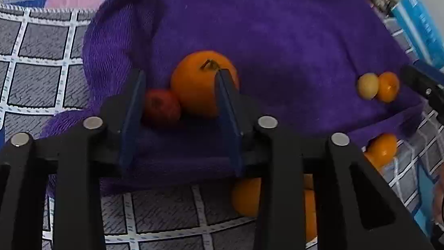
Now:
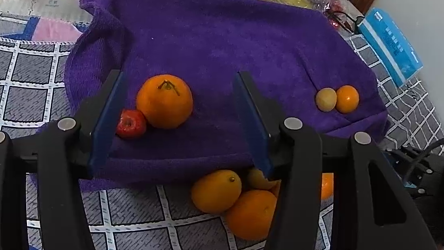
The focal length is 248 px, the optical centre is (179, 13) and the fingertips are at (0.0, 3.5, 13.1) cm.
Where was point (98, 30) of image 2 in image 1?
out of view
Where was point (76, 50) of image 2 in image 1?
[98, 19]
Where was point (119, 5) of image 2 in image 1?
out of view
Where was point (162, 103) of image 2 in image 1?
[204, 86]
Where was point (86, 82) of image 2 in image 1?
[110, 59]
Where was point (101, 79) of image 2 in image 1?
[130, 55]
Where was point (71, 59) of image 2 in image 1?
[92, 30]
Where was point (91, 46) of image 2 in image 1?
[116, 14]
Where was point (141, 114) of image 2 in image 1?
[176, 97]
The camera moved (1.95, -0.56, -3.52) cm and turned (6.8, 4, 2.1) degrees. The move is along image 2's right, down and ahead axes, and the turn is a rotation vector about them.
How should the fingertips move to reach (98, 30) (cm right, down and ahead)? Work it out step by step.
Same point in image 1: out of view, so can't triangulate
Depth ≈ 19.8 cm
Right of the camera ≈ -6.7 cm
Down from the camera ≈ 1.4 cm
Offset = (right, down, depth) − fingertips = (-6.7, 1.4, 19.8) − (0.0, 3.5, 13.1) = (-6.7, -2.1, 6.7) cm
Would the fingertips close on that exact spot? no
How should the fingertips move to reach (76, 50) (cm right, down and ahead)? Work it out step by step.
Same point in image 1: (98, 19)
Lens distortion: small
Corrected for the turn = (98, 19) rotated by (-6.8, -4, -2.1) degrees = (78, 53)
Parallax in y = 53 − 50 = 3 px, too small to triangulate
Depth ≈ 18.1 cm
Right of the camera ≈ -8.0 cm
Down from the camera ≈ 2.9 cm
Offset = (right, down, depth) − fingertips = (-8.0, 2.9, 18.1) − (0.0, 3.5, 13.1) = (-8.0, -0.6, 5.0) cm
Would the fingertips close on that exact spot? no
